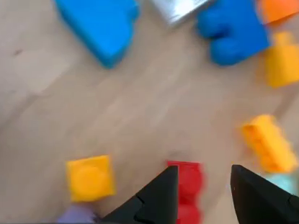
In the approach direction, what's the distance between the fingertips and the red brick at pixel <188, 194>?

75 millimeters

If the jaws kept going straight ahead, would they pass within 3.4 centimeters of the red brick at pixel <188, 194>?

no

